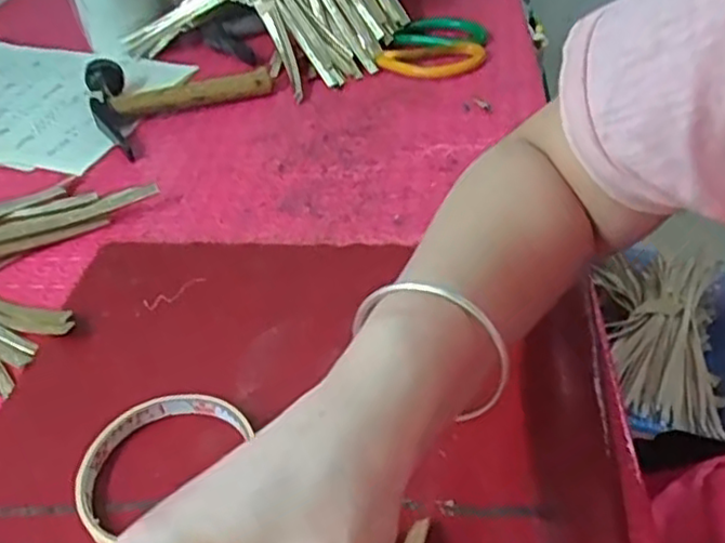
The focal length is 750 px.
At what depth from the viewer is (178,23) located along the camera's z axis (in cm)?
71.1

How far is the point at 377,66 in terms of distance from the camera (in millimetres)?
678

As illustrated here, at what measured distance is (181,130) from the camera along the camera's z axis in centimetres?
63.4

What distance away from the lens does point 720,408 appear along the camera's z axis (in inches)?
43.21

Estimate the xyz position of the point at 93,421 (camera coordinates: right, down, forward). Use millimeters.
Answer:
(-133, 74, 373)

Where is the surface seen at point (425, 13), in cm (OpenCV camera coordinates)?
(6.1, -24.8, 72.3)

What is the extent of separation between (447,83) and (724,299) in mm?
782

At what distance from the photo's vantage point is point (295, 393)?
39.4 cm

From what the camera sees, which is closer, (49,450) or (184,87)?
(49,450)

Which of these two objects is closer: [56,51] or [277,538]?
[277,538]

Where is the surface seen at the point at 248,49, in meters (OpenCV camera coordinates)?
(-0.111, -0.217, 0.733)

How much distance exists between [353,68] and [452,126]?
133mm

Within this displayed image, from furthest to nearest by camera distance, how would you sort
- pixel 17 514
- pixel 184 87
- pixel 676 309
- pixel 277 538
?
pixel 676 309 → pixel 184 87 → pixel 17 514 → pixel 277 538

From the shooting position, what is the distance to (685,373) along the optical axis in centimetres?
105.1

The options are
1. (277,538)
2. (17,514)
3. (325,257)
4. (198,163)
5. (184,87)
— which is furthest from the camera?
(184,87)

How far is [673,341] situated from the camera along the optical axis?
1072 mm

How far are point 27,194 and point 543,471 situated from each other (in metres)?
0.440

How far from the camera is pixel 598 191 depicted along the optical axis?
0.331 meters

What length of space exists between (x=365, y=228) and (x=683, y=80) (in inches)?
10.59

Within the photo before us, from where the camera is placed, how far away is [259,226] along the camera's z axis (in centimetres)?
52.7

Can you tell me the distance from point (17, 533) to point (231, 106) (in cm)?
40.7

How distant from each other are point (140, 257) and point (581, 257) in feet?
0.916

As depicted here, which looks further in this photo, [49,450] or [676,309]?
[676,309]
